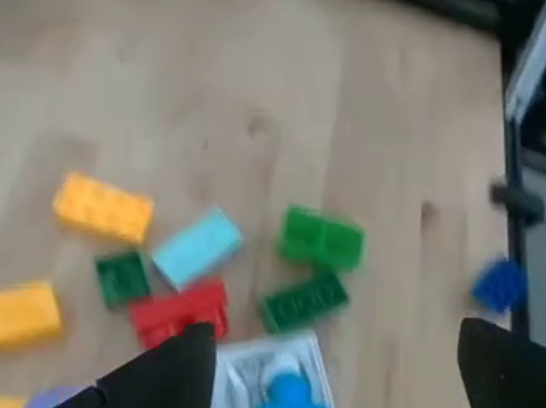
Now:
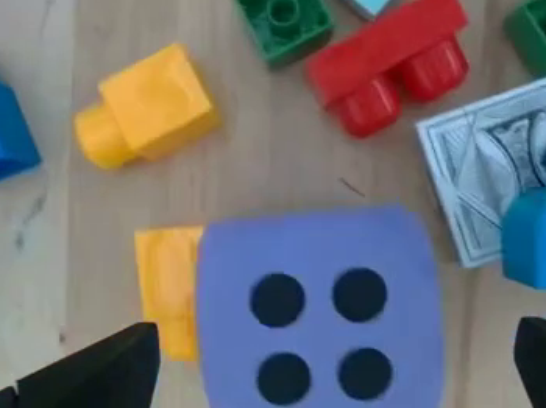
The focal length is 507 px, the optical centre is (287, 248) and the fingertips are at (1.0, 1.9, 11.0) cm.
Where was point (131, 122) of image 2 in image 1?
[1, 321]
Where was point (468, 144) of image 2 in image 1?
[222, 372]
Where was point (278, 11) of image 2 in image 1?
[119, 276]
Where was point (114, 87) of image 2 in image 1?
out of view
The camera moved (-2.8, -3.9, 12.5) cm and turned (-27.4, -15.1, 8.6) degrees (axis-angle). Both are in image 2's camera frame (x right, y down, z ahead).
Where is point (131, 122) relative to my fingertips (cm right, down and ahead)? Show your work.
In image 1: (1, 321)
Lens distortion: small, but the shift is too small to rely on once the turn is undone
Depth ~ 20.0 cm
Right of the camera = (x - centre x) * depth / focal length = (131 - 287) * 20.0 / 507 = -6.2 cm
Down from the camera = (y - centre y) * depth / focal length = (122 - 248) * 20.0 / 507 = -5.0 cm
From the fingertips = (right, down, depth) - fingertips = (-6.2, -5.0, 20.0) - (1.0, 1.9, 11.0) = (-7.2, -6.9, 9.0) cm
Is that point where the fingertips would close? no
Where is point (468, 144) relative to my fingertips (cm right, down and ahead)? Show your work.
In image 1: (222, 372)
Lens distortion: small
Without the rotation = (222, 372) rotated by (27.4, 15.1, -8.6) degrees = (359, 122)
Disparity in x = 359 - 468 = -109 px
Pixels from centre = 359 - 287 = 72 px
Depth = (focal length * move right - pixels from centre * move ahead) / disparity = (507 * (-2.8) - 72 * 12.5) / (-109) = (-1419.6 - 900) / (-109) = -2319.6 / (-109) = 21.3 cm
Right of the camera = (x - centre x) * depth / focal length = (468 - 287) * 21.3 / 507 = 7.6 cm
Down from the camera = (y - centre y) * depth / focal length = (144 - 248) * 21.3 / 507 = -4.4 cm
From the fingertips = (right, down, depth) - fingertips = (7.6, -4.4, 21.3) - (1.0, 1.9, 11.0) = (6.6, -6.3, 10.3) cm
Is that point where the fingertips would close? no
